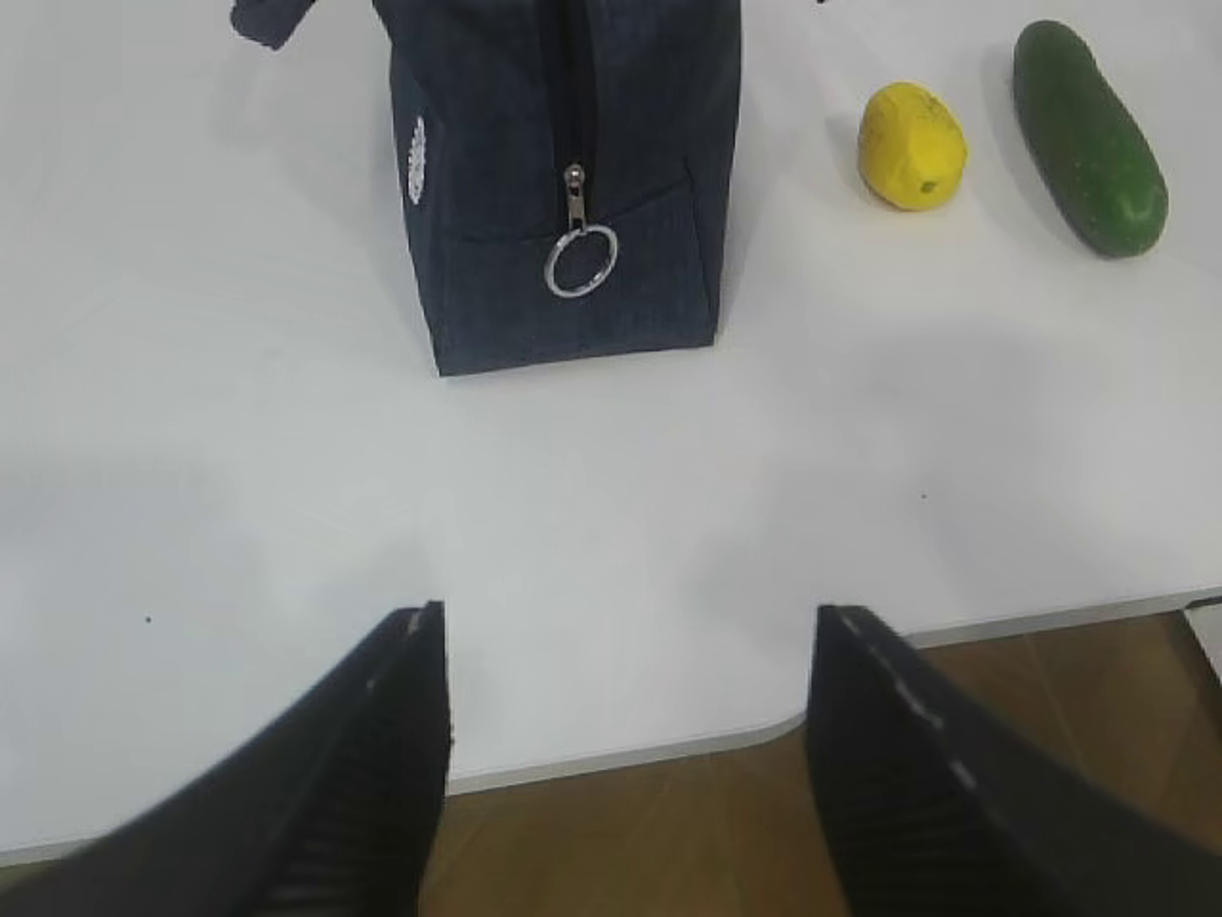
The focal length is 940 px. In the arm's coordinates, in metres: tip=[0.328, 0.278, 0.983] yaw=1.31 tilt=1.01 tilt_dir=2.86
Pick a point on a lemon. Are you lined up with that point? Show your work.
Lemon: at (911, 146)
Spot straight below the gripper: below the picture
Gap right in the picture ~ 0.148 m
Gap up in the picture ~ 0.345 m
Picture right, in the arm's axes = (cos(yaw), sin(yaw)) = (cos(1.31), sin(1.31)) = (0.258, 0.966)
Picture up, in the arm's axes = (-sin(yaw), cos(yaw)) = (-0.966, 0.258)
Move = gap right * picture right + gap up * picture up = 0.148 * (0.258, 0.966) + 0.345 * (-0.966, 0.258) = (-0.295, 0.232) m
Goal = tip + move = (0.328, 0.278) + (-0.295, 0.232) = (0.033, 0.510) m
Length of the move = sqrt((-0.295)**2 + 0.232**2) = 0.375 m
Lined up (within 0.02 m)? 0.375 >= 0.02, so no
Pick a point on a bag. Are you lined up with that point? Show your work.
Bag: at (556, 191)
Spot straight below the gripper: below the picture
Gap right in the picture ~ -0.022 m
Gap up in the picture ~ 0.241 m
Picture right, in the arm's axes = (cos(yaw), sin(yaw)) = (cos(1.31), sin(1.31)) = (0.258, 0.966)
Picture up, in the arm's axes = (-sin(yaw), cos(yaw)) = (-0.966, 0.258)
Move = gap right * picture right + gap up * picture up = -0.022 * (0.258, 0.966) + 0.241 * (-0.966, 0.258) = (-0.238, 0.041) m
Goal = tip + move = (0.328, 0.278) + (-0.238, 0.041) = (0.090, 0.319) m
Length of the move = sqrt((-0.238)**2 + 0.041**2) = 0.242 m
Lined up (within 0.02 m)? 0.242 >= 0.02, so no
